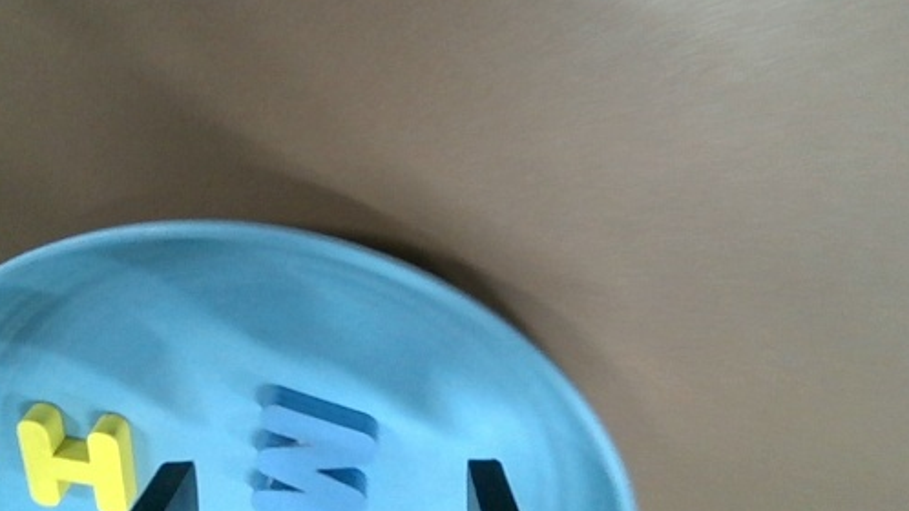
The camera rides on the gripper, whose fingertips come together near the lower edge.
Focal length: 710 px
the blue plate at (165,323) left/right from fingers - Left by 4.3 cm.
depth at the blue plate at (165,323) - 17.7 cm.
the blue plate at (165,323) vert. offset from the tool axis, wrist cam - Up by 3.5 cm.
